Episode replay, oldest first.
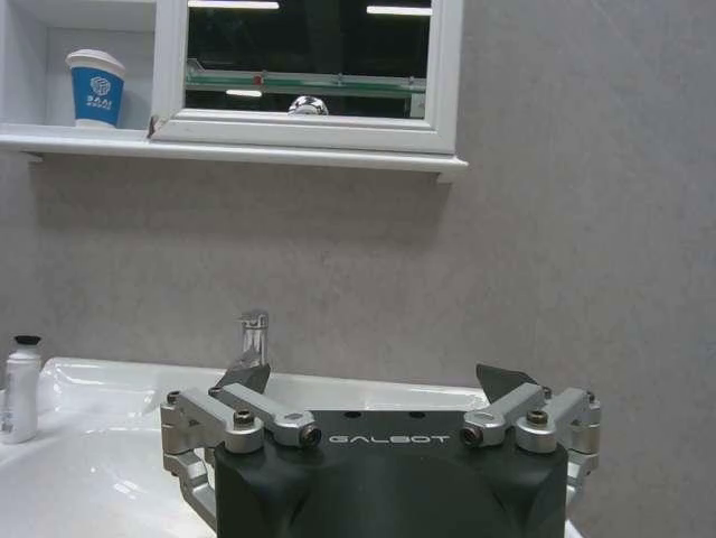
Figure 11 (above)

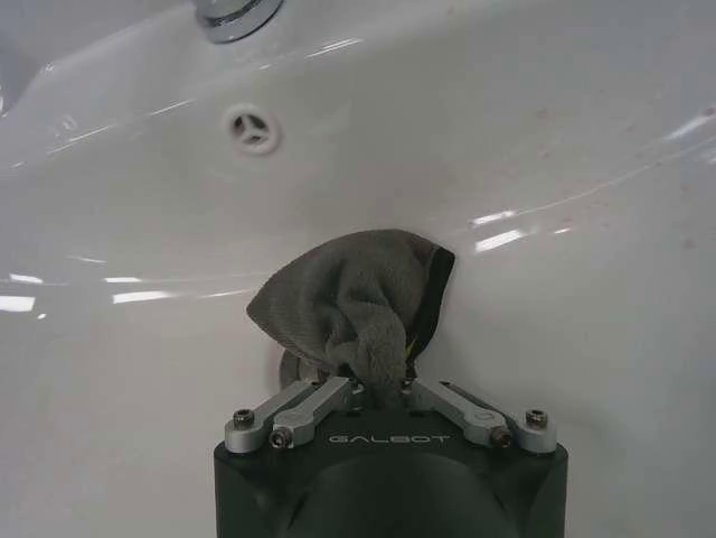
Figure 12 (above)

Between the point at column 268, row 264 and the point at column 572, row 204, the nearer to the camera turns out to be the point at column 572, row 204.
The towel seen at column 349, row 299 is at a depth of 209mm.
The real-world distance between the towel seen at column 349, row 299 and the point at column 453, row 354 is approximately 65mm.
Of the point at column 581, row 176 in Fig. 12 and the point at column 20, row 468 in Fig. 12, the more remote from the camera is the point at column 20, row 468 in Fig. 12.
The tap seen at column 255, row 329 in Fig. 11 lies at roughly 715mm from the camera.
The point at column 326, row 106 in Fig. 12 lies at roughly 210mm from the camera.
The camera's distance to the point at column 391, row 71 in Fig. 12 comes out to 193mm.
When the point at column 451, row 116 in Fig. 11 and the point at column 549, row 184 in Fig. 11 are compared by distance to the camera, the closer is the point at column 451, row 116 in Fig. 11.
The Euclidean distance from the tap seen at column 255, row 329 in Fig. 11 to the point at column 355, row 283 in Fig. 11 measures 198mm.
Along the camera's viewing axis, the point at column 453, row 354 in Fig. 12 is 228mm out.
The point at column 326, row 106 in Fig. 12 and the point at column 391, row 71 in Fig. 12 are 35mm apart.
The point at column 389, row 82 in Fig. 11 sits 714mm from the camera.
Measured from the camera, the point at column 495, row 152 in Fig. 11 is 779mm away.
